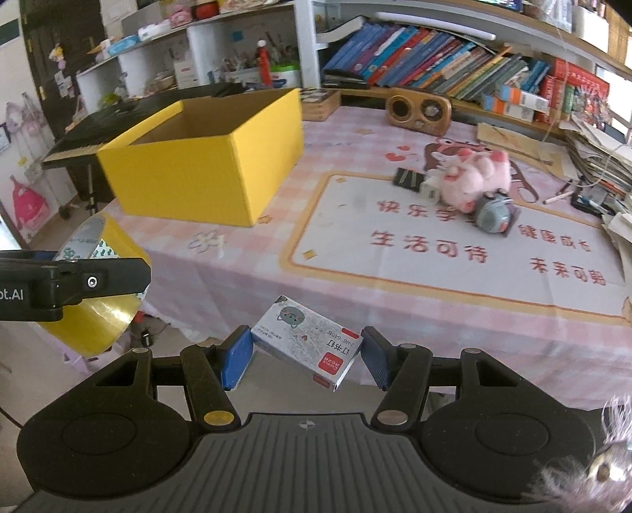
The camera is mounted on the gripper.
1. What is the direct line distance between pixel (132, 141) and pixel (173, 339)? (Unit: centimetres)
92.0 centimetres.
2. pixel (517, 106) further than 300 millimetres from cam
Yes.
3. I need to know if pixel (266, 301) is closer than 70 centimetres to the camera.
Yes.
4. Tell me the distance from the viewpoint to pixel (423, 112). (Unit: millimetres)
505 millimetres.
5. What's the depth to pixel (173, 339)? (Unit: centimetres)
110.2 centimetres.
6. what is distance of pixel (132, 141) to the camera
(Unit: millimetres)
383 millimetres.
